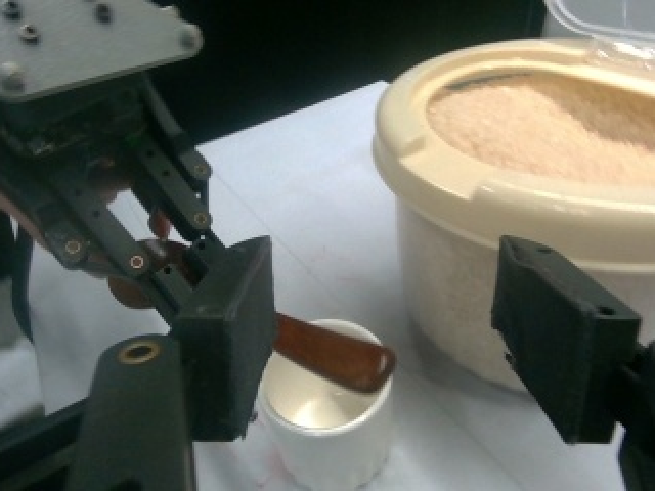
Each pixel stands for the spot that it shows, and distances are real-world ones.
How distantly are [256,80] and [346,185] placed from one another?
76.8cm

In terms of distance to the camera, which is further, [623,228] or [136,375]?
[623,228]

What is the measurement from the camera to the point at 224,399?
0.241 ft

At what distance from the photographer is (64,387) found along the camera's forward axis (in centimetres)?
30.4

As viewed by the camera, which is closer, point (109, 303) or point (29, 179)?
point (29, 179)

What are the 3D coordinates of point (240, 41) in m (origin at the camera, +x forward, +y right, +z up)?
(1.067, -0.207, 0.486)

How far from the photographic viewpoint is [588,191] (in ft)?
0.506

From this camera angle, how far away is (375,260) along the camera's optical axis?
365mm

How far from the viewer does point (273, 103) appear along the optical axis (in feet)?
3.838

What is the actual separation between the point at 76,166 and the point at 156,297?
5.9cm

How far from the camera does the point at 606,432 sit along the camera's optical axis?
0.243 feet

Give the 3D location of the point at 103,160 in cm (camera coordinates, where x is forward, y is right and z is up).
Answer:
(20.1, -10.0, 3.8)

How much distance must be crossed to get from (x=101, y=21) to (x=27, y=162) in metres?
0.063

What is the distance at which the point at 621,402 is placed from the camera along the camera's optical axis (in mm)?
70

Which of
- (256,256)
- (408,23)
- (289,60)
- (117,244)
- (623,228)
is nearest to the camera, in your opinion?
(256,256)

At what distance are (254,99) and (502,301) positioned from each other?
44.77 inches

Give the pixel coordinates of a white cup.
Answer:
(326,420)

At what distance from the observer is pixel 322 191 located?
45.2 centimetres
